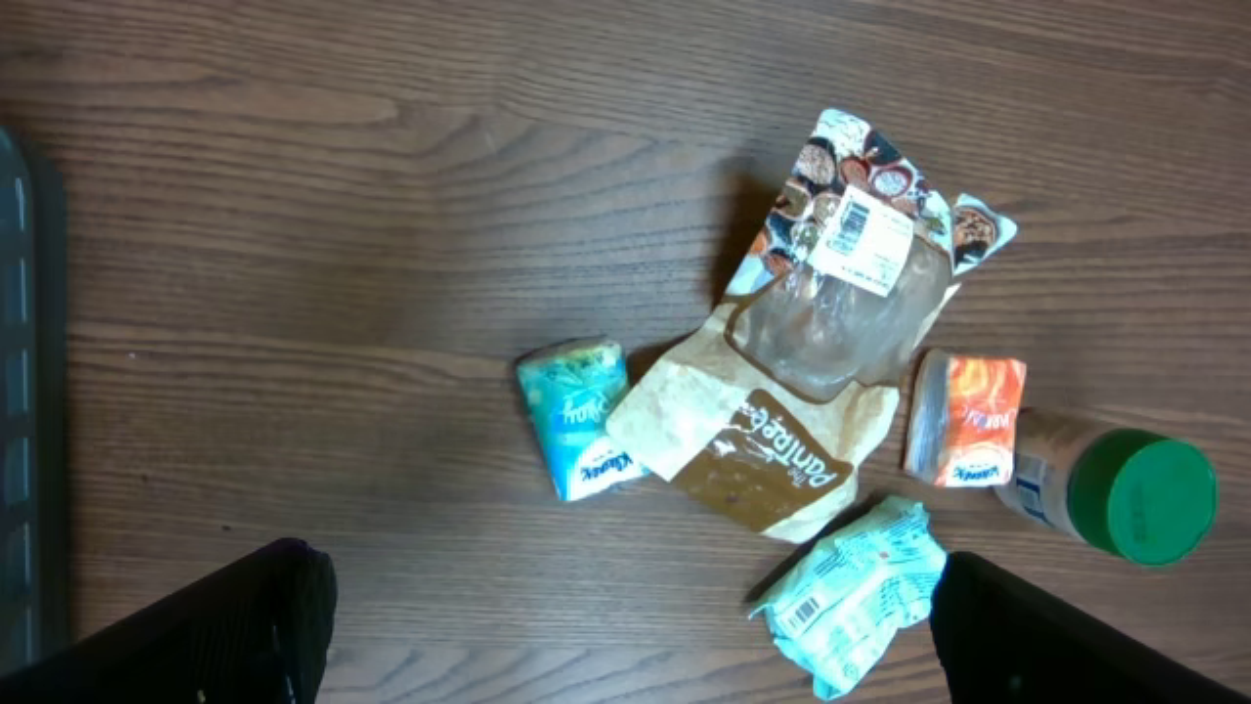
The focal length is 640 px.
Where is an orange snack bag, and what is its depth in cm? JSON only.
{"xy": [966, 397], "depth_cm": 35.0}
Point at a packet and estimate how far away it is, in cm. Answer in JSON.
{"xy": [753, 417], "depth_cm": 30.7}
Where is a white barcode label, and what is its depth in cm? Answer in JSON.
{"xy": [857, 255], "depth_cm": 29.6}
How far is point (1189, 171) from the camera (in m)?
0.40
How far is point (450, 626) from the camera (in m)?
0.34
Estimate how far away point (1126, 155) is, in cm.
38.8
